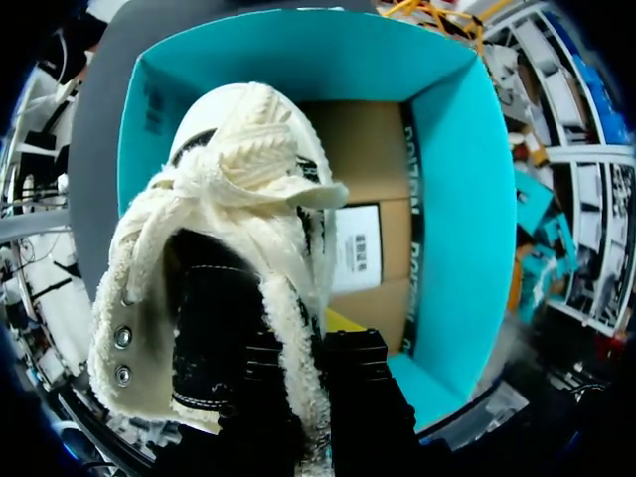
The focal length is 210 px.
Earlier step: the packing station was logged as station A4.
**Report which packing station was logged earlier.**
The packing station logged earlier was A4.

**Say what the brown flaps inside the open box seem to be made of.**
They seem to be made of cardboard.

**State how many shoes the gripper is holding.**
The gripper is holding one shoe.

**Report the point-to-point distance between the shoebox @ (446, 199) and the surface at (380, 176).**
Roughly 3.5in.

**Is distance camera to the surface at (424, 365) smaller than 4in?**
no

**13in: is the shoebox @ (446, 199) farther than that from the camera?**
no

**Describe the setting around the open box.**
It looks like a cluttered indoor workspace or lab with shelves full of items.

**Can you tell how far the surface at (444, 76) is from the camera?**
Roughly 5.8in.

